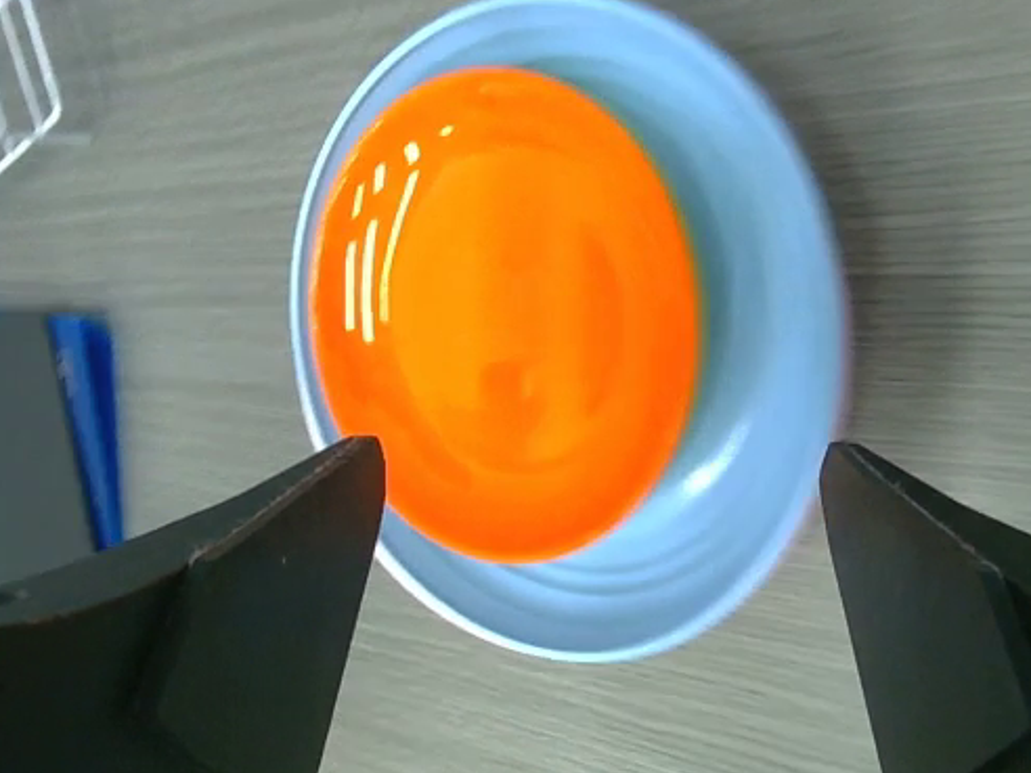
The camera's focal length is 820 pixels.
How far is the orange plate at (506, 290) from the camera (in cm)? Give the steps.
Actual size ≈ 14.9 cm
Edges: (506, 68), (506, 560)
Apparent size = 560 - 68 = 492 px
Depth = focal length * actual size / apparent size = 820 * 14.9 / 492 = 24.8 cm
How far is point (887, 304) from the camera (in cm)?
22.9
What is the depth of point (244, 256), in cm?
34.6
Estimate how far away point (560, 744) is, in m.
0.295
